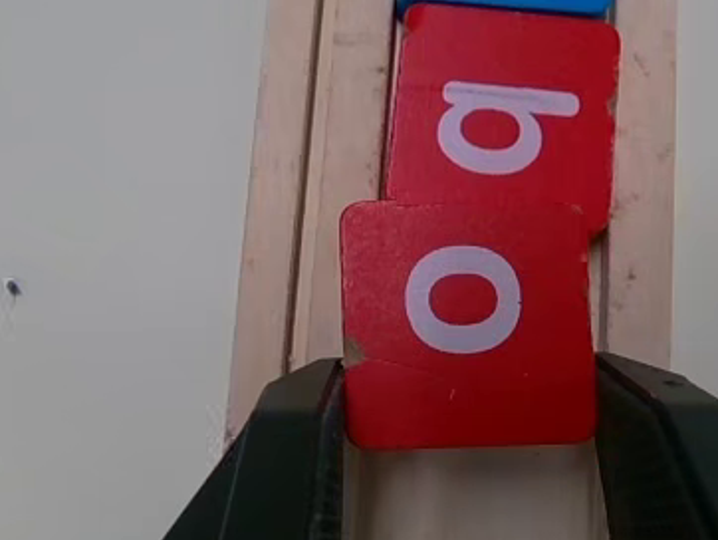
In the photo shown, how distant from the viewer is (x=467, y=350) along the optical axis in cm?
9.3

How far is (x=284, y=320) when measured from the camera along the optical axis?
0.399 ft

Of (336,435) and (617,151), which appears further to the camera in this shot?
(617,151)

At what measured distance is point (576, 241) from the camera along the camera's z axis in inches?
3.77

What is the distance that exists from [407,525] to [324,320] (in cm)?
3.3

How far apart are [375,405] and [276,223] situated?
4.3 cm

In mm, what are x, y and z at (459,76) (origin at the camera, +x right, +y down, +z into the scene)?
(15, -28, 116)

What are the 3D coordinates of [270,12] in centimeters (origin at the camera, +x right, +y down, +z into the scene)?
(-1.5, -4.3, 13.4)

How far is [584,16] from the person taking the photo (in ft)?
0.391

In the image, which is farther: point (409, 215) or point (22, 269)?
point (22, 269)

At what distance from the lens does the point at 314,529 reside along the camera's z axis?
66 mm

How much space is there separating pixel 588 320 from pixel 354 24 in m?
0.066

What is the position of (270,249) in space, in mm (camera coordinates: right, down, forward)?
(-14, -3, 125)

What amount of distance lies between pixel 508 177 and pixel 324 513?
0.062 metres

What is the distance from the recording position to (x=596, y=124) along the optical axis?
0.377 feet

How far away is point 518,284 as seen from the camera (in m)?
0.095

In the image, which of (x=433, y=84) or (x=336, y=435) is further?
(x=433, y=84)

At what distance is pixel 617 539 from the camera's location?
0.281 feet

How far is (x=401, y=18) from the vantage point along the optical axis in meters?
0.123

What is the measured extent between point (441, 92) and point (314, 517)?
0.070 metres

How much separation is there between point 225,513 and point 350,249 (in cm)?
3.9
